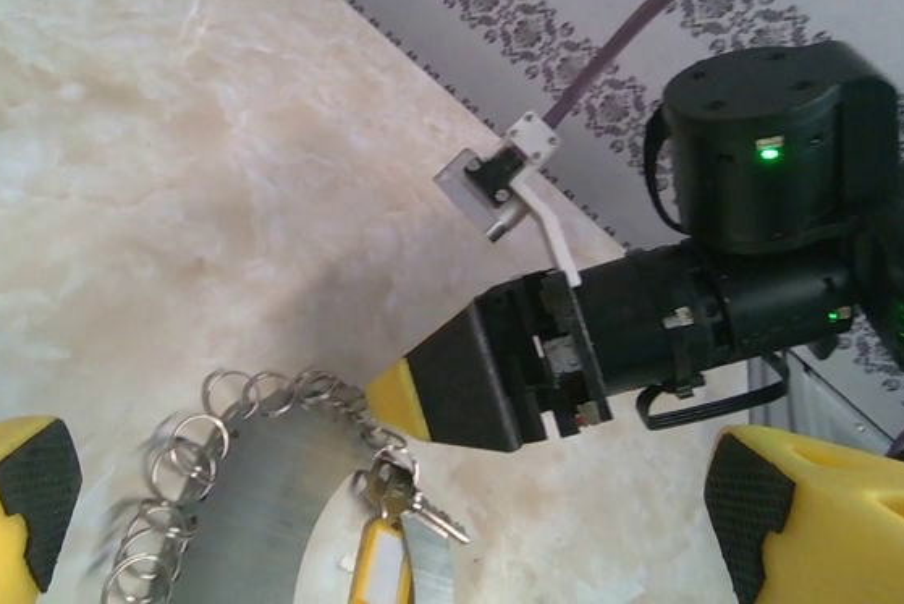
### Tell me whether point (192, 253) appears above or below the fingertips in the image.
above

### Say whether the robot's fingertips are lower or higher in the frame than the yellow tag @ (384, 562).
higher

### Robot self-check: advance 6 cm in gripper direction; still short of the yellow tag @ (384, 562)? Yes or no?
yes

